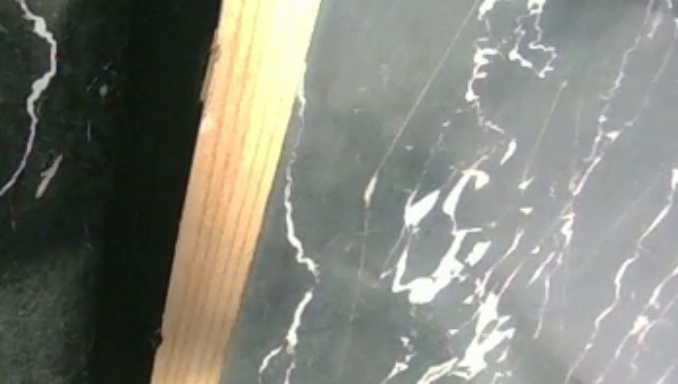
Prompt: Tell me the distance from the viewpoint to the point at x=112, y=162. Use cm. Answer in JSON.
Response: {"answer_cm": 12.6}

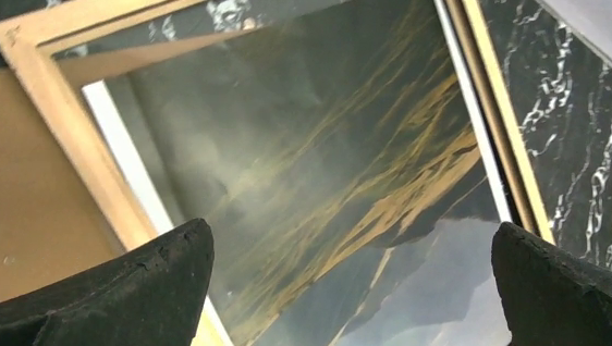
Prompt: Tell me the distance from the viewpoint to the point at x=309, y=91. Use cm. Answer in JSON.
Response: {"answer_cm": 34.9}

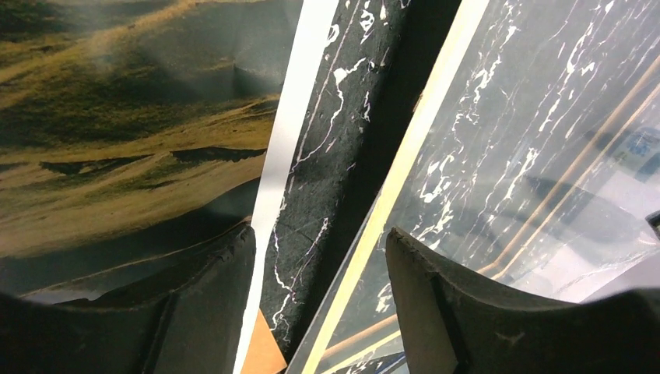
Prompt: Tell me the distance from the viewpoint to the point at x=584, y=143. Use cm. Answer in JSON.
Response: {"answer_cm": 36.2}

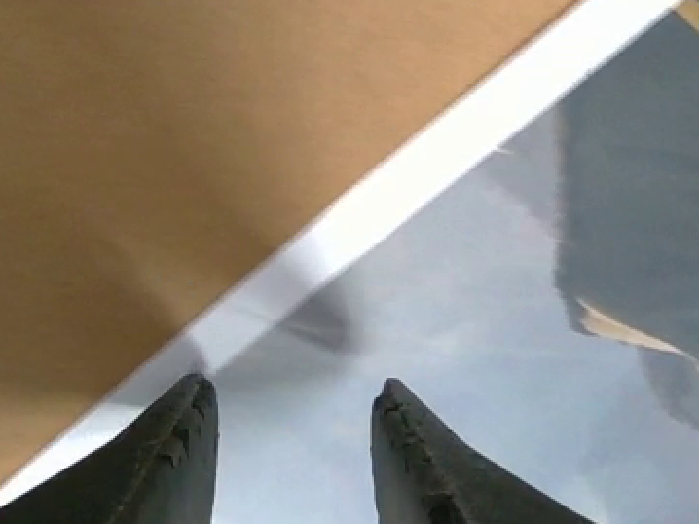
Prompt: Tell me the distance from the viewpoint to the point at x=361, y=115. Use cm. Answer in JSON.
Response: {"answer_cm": 12.2}

